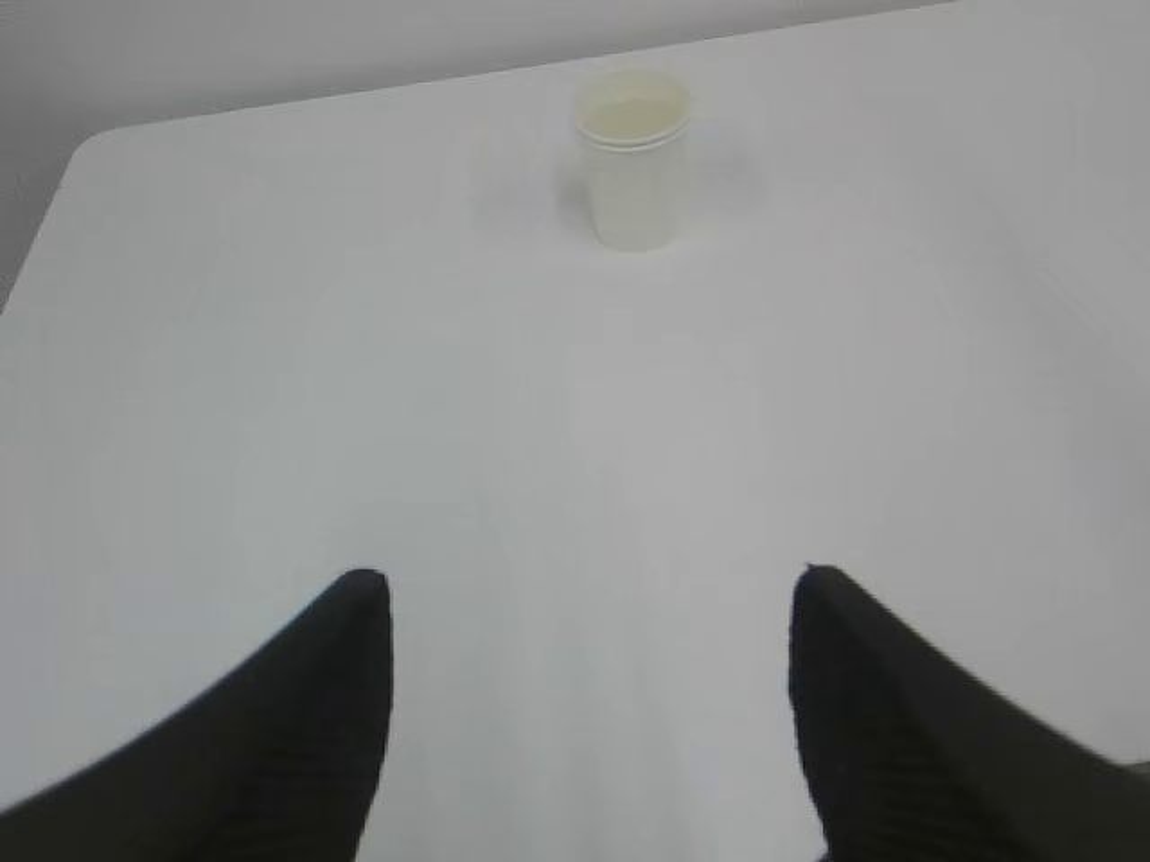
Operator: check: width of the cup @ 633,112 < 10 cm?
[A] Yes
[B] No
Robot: A
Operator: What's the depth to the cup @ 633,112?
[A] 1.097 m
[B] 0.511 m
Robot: B
